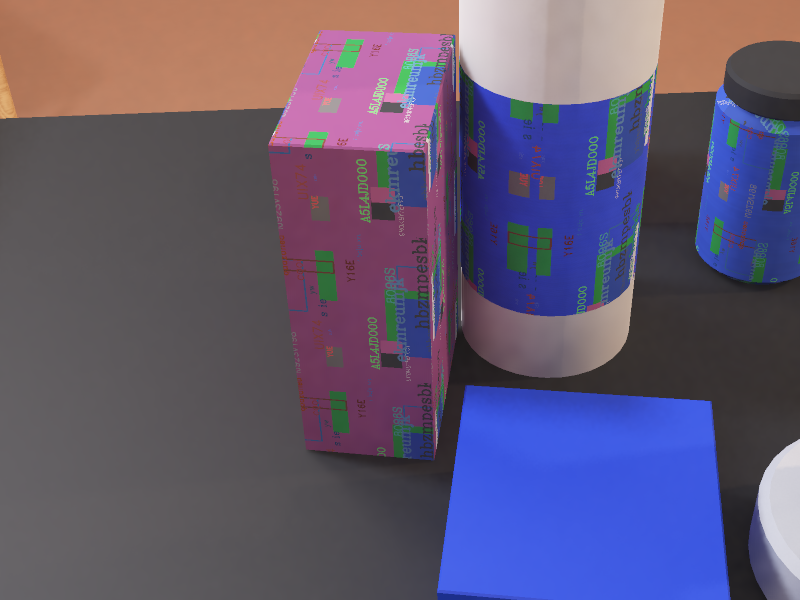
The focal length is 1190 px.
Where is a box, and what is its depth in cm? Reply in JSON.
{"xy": [371, 238], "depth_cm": 47.6}
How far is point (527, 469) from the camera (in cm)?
47.3
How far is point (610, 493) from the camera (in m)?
0.461
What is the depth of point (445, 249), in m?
0.539
